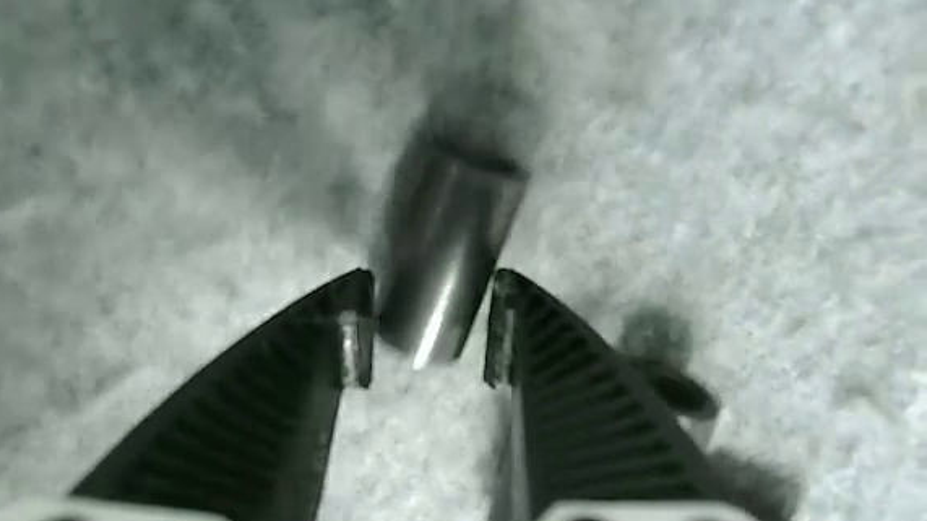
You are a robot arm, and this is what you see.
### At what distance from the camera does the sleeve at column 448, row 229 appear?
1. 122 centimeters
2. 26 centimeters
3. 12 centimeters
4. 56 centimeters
3

